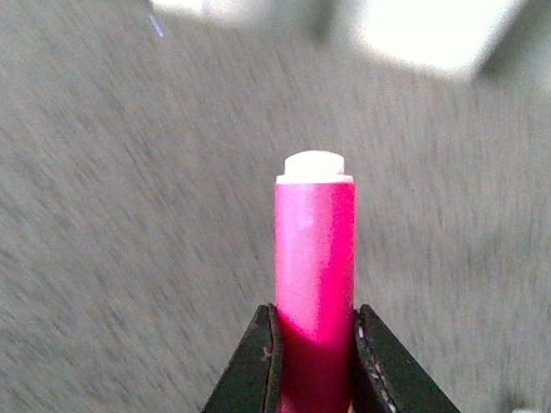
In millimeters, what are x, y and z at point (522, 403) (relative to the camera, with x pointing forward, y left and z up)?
(175, -86, -69)

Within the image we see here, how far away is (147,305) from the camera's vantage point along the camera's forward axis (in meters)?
0.18

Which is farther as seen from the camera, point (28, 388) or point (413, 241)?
point (413, 241)

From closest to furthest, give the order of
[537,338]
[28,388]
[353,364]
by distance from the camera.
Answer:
[353,364] → [28,388] → [537,338]

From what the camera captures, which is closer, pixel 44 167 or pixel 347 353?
pixel 347 353

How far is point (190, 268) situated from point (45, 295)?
0.05 metres

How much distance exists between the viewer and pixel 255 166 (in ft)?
0.68

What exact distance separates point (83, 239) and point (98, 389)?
0.180ft

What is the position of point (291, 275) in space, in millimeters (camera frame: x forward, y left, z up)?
(89, -3, -12)

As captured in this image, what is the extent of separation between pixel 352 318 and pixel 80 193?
5.42 inches

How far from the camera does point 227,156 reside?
0.21 meters

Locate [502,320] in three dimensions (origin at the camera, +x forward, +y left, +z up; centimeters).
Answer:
(18.7, -8.4, -4.2)

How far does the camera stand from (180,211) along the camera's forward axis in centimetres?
19.4

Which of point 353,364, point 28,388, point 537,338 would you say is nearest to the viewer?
point 353,364

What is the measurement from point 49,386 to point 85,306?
0.03 m

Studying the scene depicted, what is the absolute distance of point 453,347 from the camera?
0.18 metres

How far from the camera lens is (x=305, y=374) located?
8.8cm

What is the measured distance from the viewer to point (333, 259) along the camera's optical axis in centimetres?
8.8

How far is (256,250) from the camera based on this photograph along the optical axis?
0.19 metres

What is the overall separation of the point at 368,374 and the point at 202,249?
0.389 ft

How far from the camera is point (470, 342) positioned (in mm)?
183

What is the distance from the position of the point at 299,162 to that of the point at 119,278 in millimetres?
113

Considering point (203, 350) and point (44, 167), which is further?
point (44, 167)
